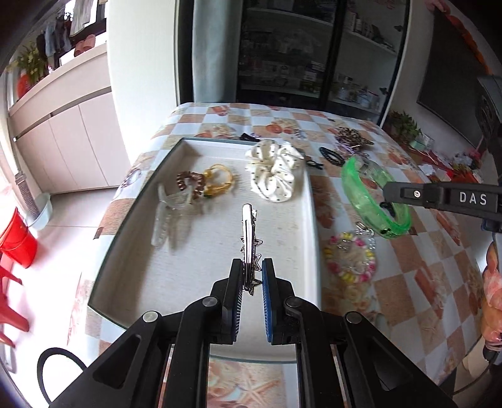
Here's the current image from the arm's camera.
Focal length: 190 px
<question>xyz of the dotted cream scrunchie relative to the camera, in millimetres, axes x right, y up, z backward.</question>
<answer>[25, 71, -270]</answer>
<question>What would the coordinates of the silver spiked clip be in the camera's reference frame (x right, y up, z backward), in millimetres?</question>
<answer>[-2, -19, -133]</answer>
